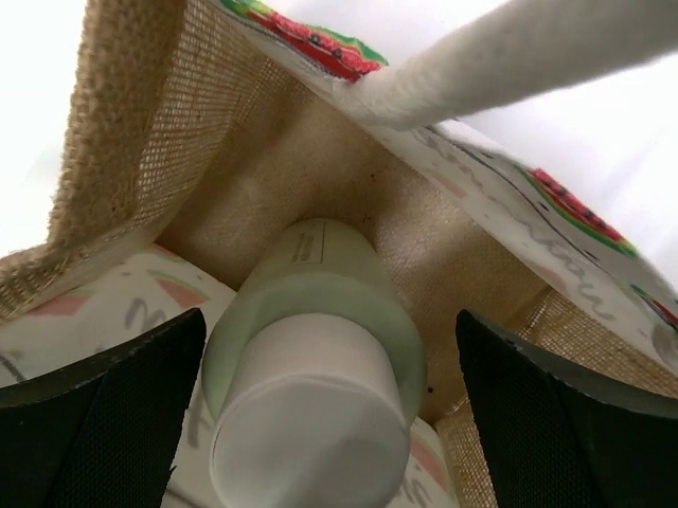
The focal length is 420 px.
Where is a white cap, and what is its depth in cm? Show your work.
Location: (311, 434)
Edge pixels: (221, 411), (402, 411)
Span in pixels = 402 - 221 = 181 px
Real span: about 4.2 cm
Distance from the camera = focal length * real span / span in pixels = 420 * 4.2 / 181 = 9.7 cm
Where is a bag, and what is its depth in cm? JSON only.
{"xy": [273, 159], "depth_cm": 22.8}
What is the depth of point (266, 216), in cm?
23.6
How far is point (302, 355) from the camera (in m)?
0.10
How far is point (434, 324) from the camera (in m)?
0.25
